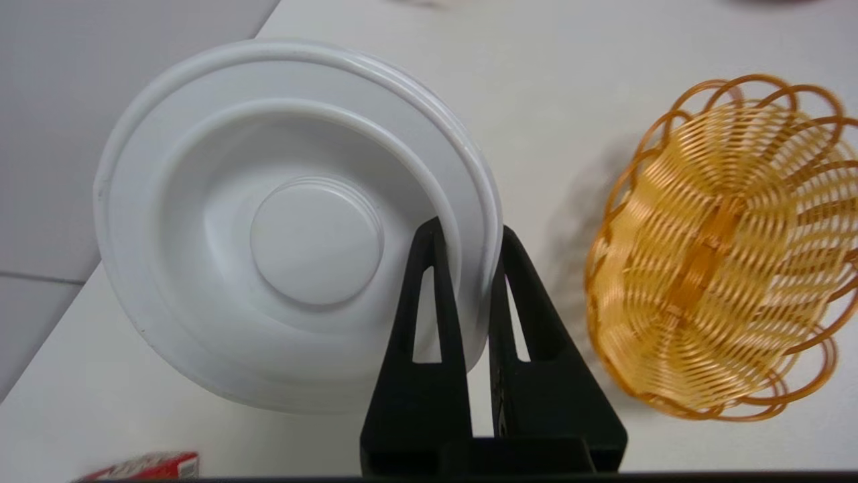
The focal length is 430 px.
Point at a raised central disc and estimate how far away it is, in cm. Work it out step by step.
Pixel: (294, 227)
Endpoints: (250, 242), (382, 242)
Span in the image = 382 − 250 = 132 px
Real span ≈ 5.5 cm
Depth = focal length × real span ÷ span in the image = 430 × 5.5 ÷ 132 = 17.9 cm
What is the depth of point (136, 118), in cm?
14.9
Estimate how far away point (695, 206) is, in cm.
24.3
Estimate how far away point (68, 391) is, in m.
0.355
